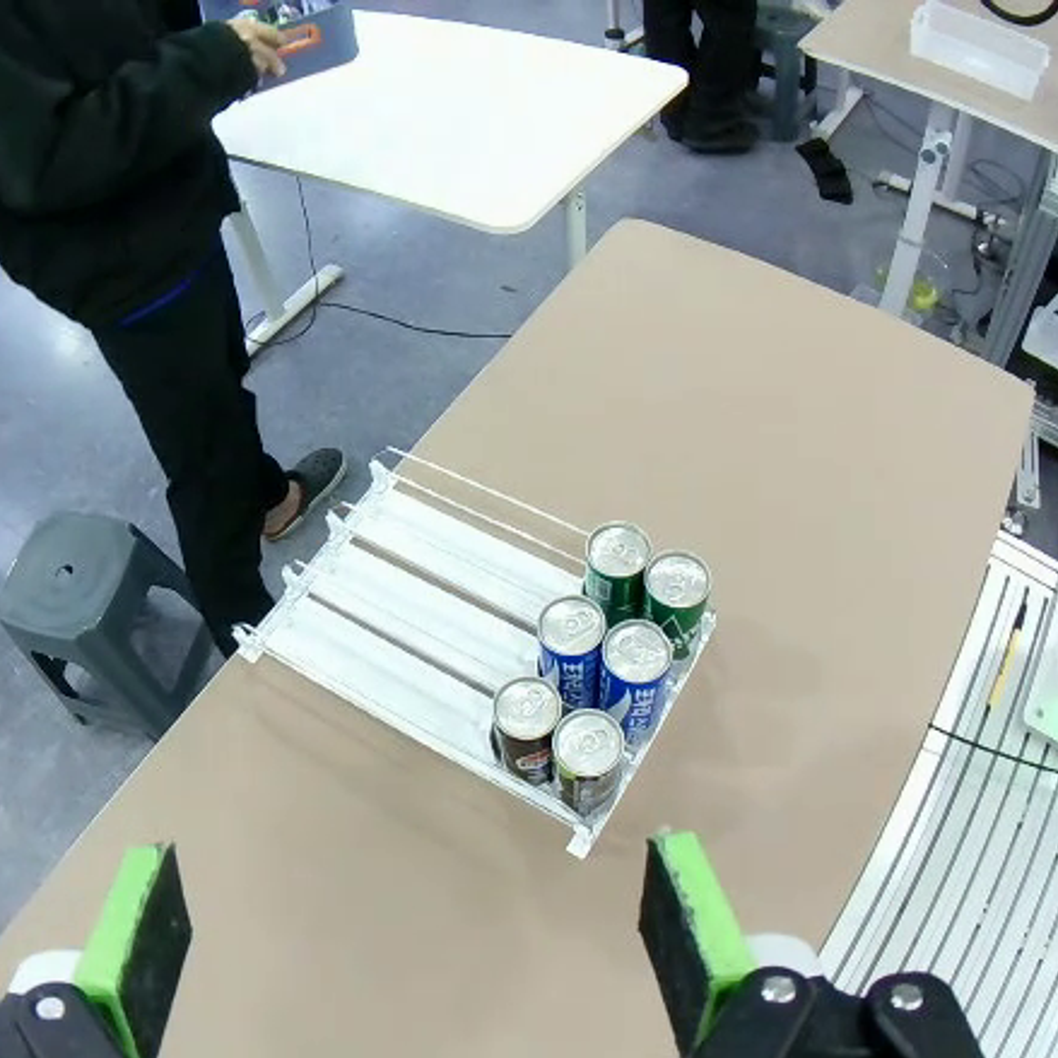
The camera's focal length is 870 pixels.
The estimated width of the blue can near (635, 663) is 2.0 in.
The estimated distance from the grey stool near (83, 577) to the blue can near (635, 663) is 46.2 in.
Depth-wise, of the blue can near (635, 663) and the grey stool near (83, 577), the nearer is the blue can.
